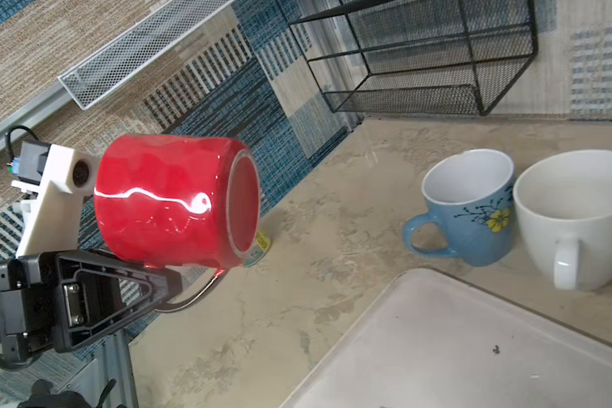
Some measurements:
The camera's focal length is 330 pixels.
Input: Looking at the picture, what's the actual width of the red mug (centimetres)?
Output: 10.9 cm
